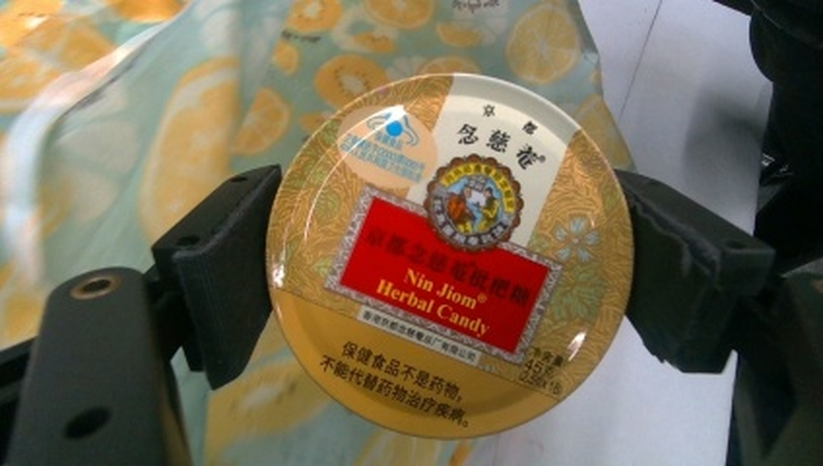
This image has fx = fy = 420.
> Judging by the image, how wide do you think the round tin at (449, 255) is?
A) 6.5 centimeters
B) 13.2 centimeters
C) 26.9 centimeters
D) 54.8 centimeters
A) 6.5 centimeters
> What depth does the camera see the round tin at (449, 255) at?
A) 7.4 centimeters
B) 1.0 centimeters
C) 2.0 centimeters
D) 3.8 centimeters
A) 7.4 centimeters
